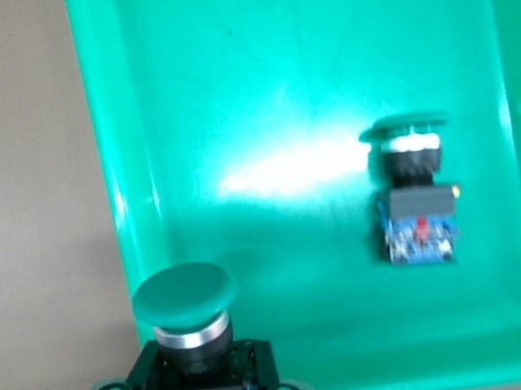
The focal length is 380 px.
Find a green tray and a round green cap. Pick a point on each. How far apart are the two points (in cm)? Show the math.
Green tray: at (234, 104), depth ≈ 22.8 cm
Round green cap: at (186, 294), depth ≈ 13.7 cm
Offset across the image ≈ 10.1 cm
Depth offset = 22.8 - 13.7 = 9.1 cm
Total distance = sqrt(offset across the image^2 + depth offset^2) = sqrt(10.1^2 + 9.1^2) = 13.6 cm
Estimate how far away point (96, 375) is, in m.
0.25
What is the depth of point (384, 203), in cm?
20.2
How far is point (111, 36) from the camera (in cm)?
22.5
